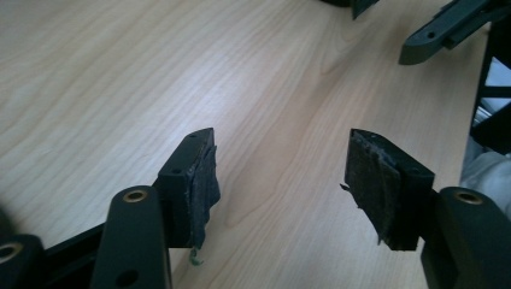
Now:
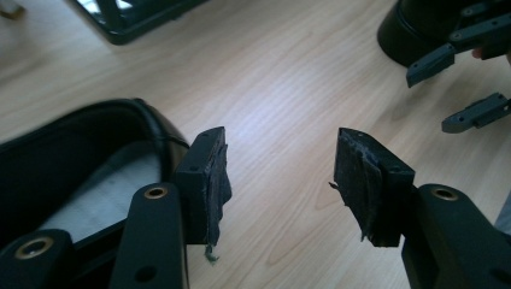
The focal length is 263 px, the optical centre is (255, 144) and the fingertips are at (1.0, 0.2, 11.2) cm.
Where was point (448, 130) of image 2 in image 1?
[408, 60]
